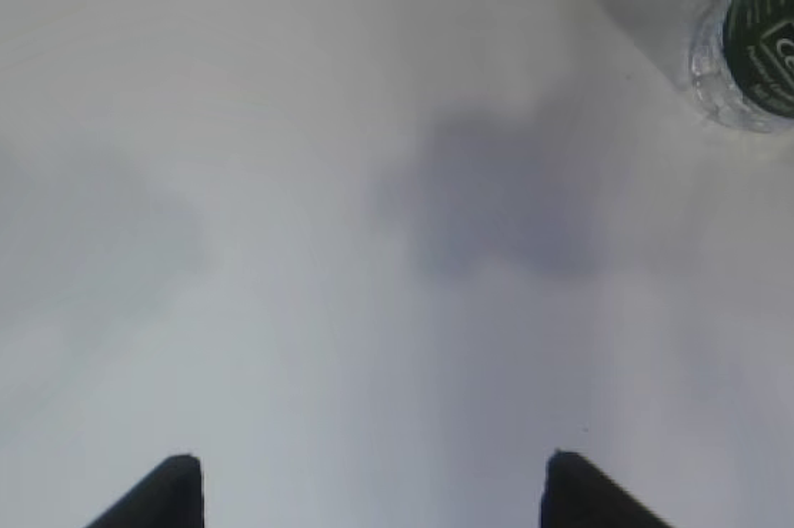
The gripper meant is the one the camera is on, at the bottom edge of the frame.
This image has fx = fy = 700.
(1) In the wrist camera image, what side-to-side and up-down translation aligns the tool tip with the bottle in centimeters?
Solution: 13 centimeters right / 7 centimeters up
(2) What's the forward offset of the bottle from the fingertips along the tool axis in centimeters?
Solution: About 17 centimeters
